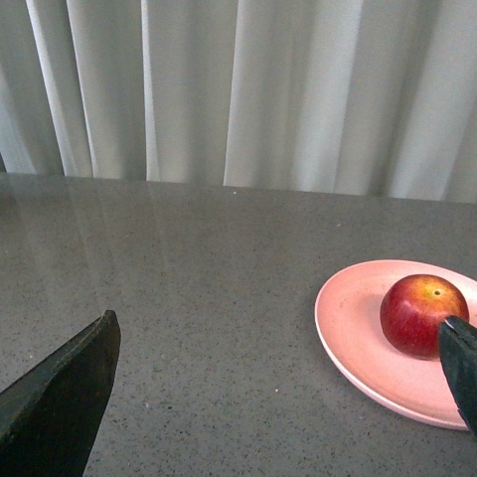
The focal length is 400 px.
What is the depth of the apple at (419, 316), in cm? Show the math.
Actual size ≈ 8.1 cm
Edges: (395, 347), (448, 281)
Apparent size = sqrt((448 - 395)^2 + (347 - 281)^2) = 85 px
Distance from the camera = focal length * actual size / apparent size = 400 * 8.1 / 85 = 38.1 cm
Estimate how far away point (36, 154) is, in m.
0.786
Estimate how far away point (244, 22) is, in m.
0.590
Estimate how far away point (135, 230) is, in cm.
62.5
